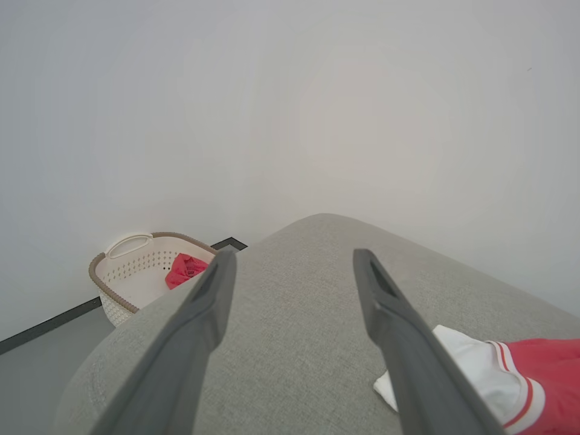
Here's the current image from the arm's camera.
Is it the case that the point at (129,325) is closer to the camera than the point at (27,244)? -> Yes.
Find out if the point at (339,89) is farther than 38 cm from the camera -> Yes.
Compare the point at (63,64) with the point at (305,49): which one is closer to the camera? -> The point at (63,64).
